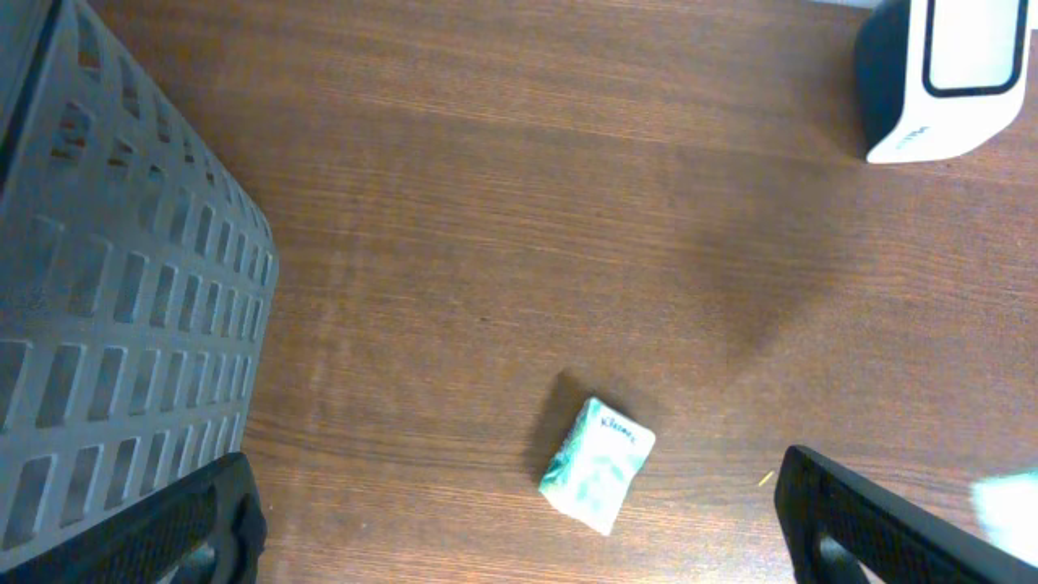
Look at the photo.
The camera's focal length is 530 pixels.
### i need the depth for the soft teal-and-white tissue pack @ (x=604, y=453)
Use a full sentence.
The soft teal-and-white tissue pack @ (x=604, y=453) has a depth from the camera of 35.6 centimetres.

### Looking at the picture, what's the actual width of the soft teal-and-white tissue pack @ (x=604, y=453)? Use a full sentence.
Width-wise, the soft teal-and-white tissue pack @ (x=604, y=453) comes in at 4.9 centimetres.

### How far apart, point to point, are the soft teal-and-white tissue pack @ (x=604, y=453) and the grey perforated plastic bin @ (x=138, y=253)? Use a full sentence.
Going straight from the soft teal-and-white tissue pack @ (x=604, y=453) to the grey perforated plastic bin @ (x=138, y=253) covers 28.4 centimetres.

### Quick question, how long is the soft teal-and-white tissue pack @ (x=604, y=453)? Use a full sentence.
The longest side of the soft teal-and-white tissue pack @ (x=604, y=453) is approximately 7.7 centimetres.

